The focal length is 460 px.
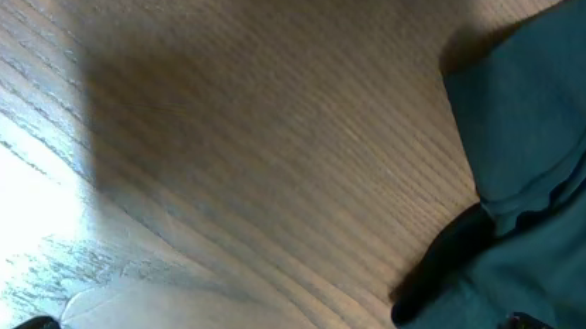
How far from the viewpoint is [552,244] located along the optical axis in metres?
0.227

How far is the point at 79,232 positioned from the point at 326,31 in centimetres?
11.8

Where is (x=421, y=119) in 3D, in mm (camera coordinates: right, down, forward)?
(55, -19, 199)

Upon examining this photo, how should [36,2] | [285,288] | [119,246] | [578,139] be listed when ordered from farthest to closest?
[578,139], [285,288], [119,246], [36,2]

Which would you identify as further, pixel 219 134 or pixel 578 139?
pixel 578 139

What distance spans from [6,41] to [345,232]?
0.144 m

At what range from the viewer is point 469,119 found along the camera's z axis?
204 millimetres

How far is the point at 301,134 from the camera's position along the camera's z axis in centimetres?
18.3

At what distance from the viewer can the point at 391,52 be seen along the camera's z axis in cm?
18.8

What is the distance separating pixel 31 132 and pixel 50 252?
4.3 cm

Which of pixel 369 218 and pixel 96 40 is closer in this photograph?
pixel 96 40

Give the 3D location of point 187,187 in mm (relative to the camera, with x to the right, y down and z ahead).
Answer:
(-40, 9, 172)

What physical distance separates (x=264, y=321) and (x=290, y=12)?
0.414 feet

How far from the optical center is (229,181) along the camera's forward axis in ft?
0.581

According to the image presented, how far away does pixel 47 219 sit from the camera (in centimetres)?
15.8

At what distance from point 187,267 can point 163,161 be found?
0.143 feet

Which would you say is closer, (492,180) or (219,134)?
(219,134)

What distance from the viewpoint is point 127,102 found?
160 mm

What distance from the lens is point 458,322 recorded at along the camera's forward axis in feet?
0.739

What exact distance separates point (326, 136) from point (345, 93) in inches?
0.72

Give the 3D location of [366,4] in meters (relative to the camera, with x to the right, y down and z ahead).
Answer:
(0.028, -0.062, 0.181)

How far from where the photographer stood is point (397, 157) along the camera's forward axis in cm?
19.9

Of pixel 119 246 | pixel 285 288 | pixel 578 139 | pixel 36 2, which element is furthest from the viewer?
pixel 578 139
